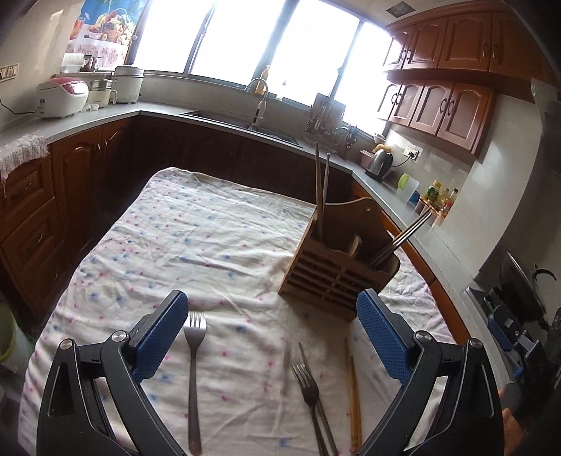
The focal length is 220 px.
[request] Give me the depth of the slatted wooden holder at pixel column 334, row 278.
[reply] ~12.1 inches
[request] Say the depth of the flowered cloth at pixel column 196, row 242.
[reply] ~14.4 inches
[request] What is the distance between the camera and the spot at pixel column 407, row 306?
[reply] ~16.8 inches
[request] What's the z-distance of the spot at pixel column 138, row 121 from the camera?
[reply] ~40.4 inches
